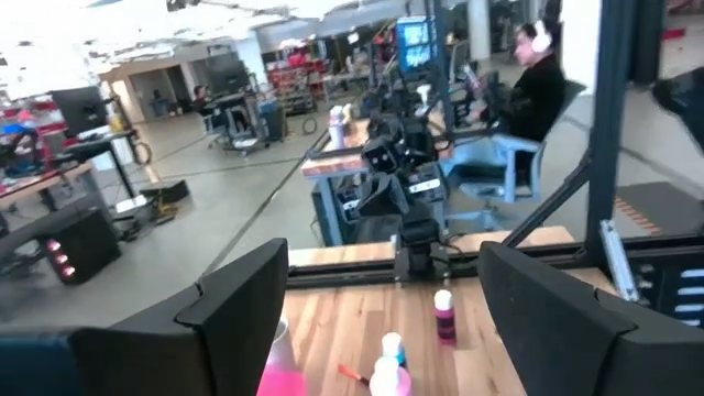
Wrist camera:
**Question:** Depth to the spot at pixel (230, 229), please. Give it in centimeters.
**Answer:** 355.2 cm

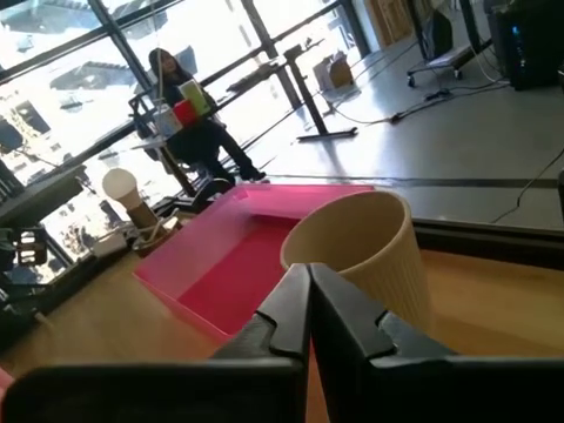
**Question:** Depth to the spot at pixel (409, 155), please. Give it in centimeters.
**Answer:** 244.1 cm

